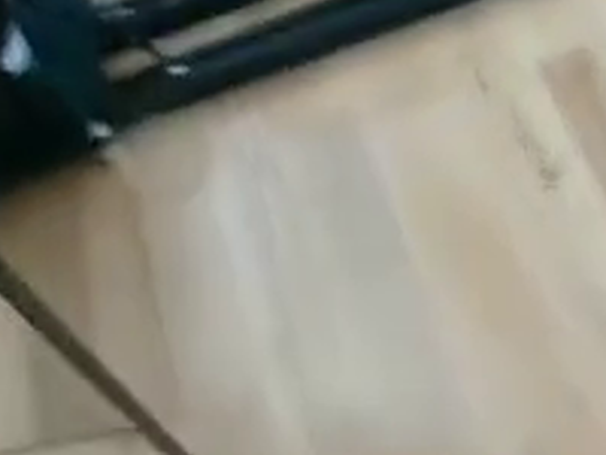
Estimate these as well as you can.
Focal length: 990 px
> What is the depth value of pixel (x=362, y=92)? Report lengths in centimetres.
51.0 centimetres from the camera.
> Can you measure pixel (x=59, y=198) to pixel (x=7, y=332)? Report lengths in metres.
My estimate is 0.078 metres.
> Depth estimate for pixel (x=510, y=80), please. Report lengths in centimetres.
About 49.2 centimetres from the camera.
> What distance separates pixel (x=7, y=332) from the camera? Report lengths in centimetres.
48.3 centimetres or so.
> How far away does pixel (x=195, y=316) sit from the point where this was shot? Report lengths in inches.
It's about 18.2 inches away.
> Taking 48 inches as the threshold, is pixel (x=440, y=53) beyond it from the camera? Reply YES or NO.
NO
